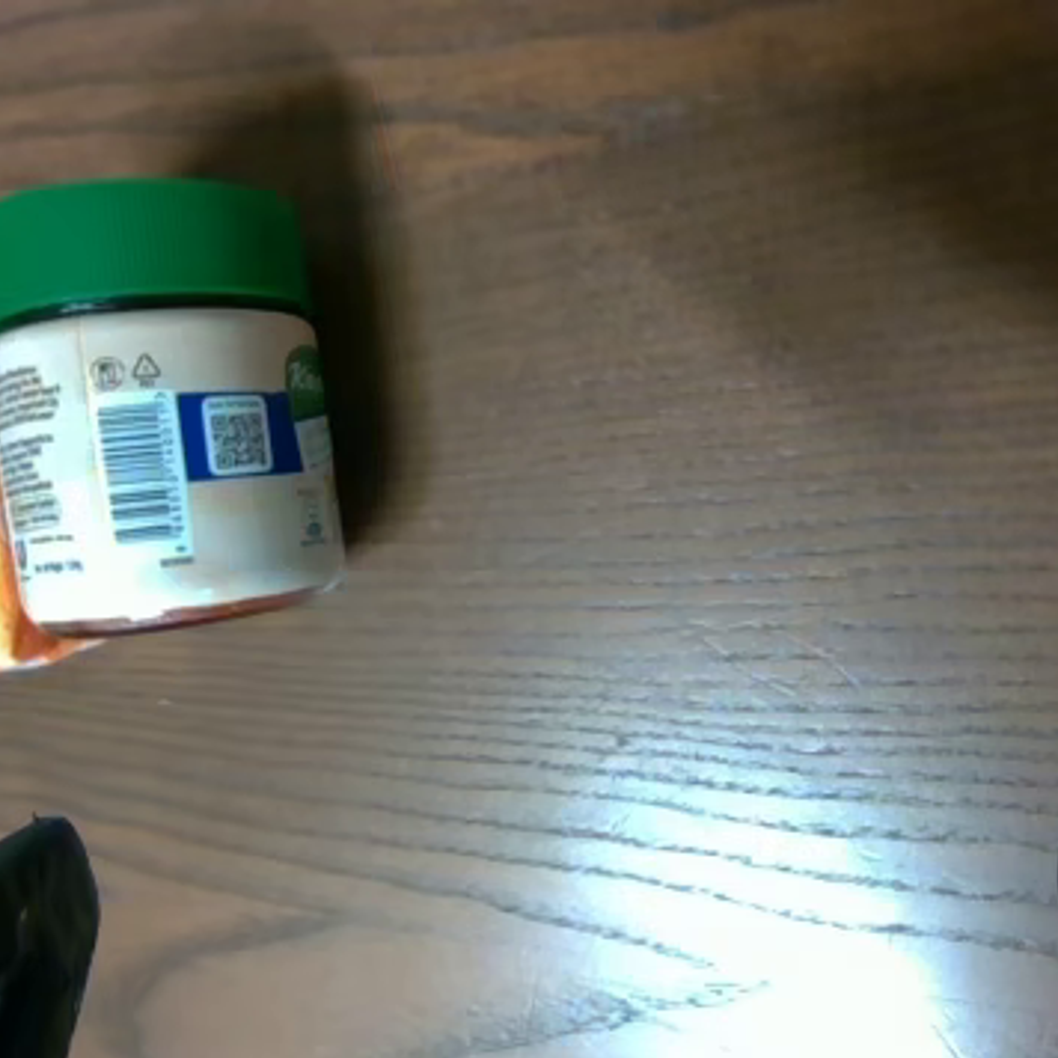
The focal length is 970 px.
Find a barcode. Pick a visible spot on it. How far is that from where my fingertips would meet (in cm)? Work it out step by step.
Where the fingertips would meet: pixel (550, 885), depth ≈ 9.5 cm
Barcode: pixel (135, 420), depth ≈ 17.7 cm
Forward = object depth − fingertip depth = 17.7 − 9.5 = 8.2 cm
Right of the fingertips ≈ -7.7 cm
Down from the fingertips ≈ -5.5 cm
Total distance = √(forward² + right² + down²) = √(8.2² + (-7.7)² + (-5.5)²) = 12.5 cm
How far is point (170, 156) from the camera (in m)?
0.242
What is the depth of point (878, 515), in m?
0.191
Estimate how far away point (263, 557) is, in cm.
18.9
